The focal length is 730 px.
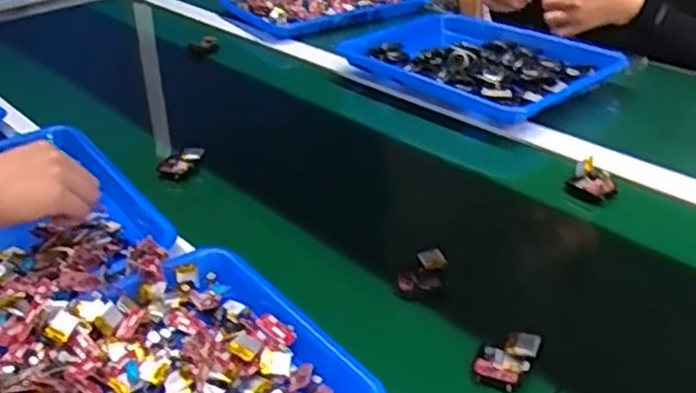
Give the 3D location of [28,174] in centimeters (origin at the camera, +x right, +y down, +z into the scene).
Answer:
(-25.9, -1.8, 58.2)

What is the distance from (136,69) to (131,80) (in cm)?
2.6

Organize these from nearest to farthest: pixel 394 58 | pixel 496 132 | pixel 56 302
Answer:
pixel 56 302 < pixel 496 132 < pixel 394 58

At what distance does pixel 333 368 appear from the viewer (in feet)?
1.70

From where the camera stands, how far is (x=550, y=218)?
4.217 ft

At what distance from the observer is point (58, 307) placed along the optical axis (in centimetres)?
53.7

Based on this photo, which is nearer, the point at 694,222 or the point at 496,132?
the point at 694,222

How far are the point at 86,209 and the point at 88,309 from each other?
114mm

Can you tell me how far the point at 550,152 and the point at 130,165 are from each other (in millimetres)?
1000

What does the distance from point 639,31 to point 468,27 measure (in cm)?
23.7

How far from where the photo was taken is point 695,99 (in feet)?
3.06

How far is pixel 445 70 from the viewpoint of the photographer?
932 mm

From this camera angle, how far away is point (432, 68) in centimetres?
94.5

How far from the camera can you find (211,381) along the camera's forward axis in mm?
503

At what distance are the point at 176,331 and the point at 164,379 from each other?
0.06m

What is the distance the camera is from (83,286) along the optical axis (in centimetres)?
57.4

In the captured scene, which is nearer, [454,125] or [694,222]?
[694,222]

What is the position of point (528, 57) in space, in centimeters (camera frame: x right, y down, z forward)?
(23.4, -18.1, 97.1)

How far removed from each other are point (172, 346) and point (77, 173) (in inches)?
7.37

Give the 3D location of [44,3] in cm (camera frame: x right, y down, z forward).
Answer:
(-77.4, -49.0, 184.2)

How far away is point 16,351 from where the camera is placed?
0.53m

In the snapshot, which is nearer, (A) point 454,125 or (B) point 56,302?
(B) point 56,302

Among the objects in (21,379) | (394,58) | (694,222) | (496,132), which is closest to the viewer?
(21,379)
